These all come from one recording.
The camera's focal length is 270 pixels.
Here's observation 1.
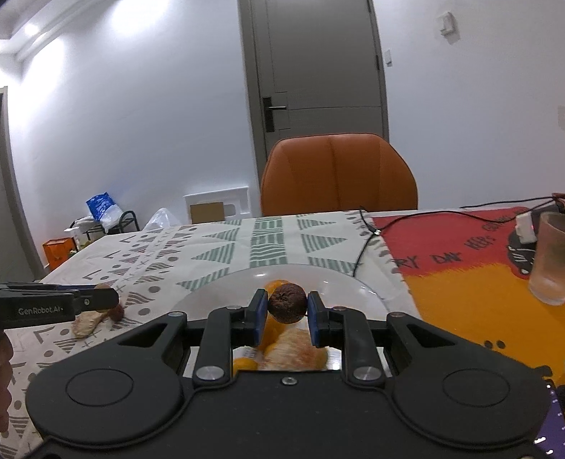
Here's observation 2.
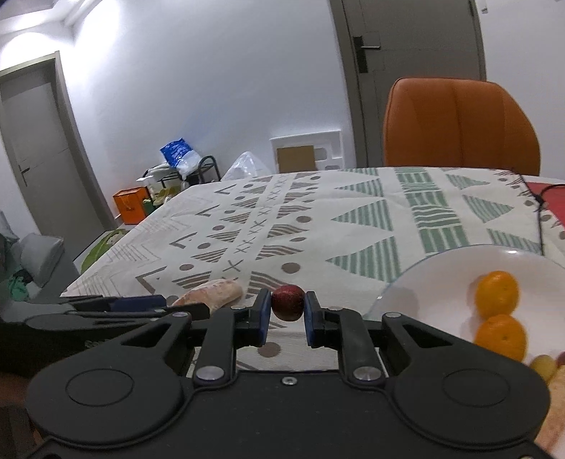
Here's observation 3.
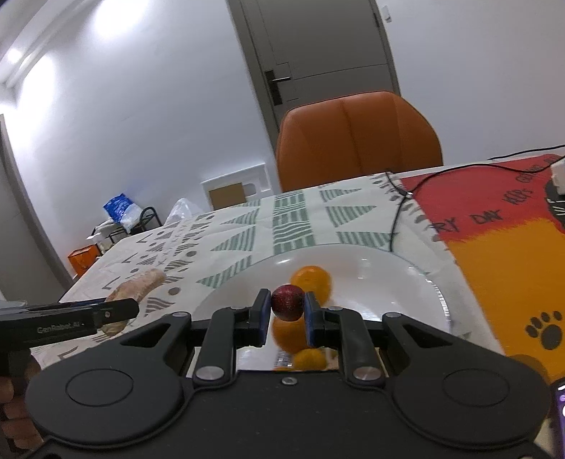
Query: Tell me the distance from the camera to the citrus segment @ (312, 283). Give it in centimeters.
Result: 22.6 centimeters
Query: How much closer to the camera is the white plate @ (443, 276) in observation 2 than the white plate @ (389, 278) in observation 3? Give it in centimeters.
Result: 3.0 centimeters
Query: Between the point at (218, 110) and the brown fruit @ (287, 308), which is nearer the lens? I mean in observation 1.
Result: The brown fruit @ (287, 308)
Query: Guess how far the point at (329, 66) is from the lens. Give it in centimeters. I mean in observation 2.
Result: 136.0 centimeters
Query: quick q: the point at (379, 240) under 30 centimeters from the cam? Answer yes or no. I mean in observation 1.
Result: No
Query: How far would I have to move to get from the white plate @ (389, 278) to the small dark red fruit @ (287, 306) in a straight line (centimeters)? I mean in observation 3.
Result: 12.3 centimeters
